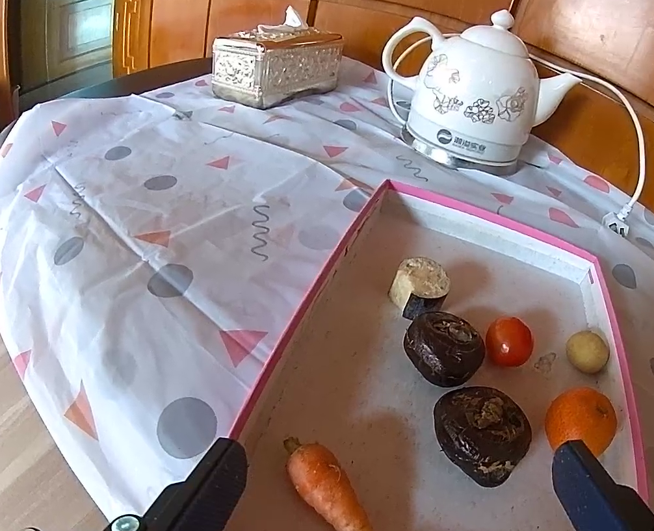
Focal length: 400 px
What's the distance from my viewpoint to the white tablecloth at [141, 214], in millimeters?
Approx. 293 mm

If you measured straight from the spot at [599, 137] to the white tablecloth at [141, 214] with a ruler, what would you get, in millimeters?
Approx. 532 mm

Tell me how far into the scene the spot at [213, 84] sits, measured from the camera. Give it in millimeters.
Approx. 542 mm

What is the distance between the camera and the spot at [414, 214], in millimeters?
Approx. 309 mm

What's the depth of the spot at [504, 514] in this frame, in millimeters?
Approx. 139 mm

What is the distance between the camera and the spot at [599, 137], in millimeters?
Approx. 424 mm

What depth does the camera see the spot at [445, 66] at, in millimeters?
Approx. 387 mm

Give me the depth of the spot at [642, 103]. Give it in millimeters.
Approx. 366 mm

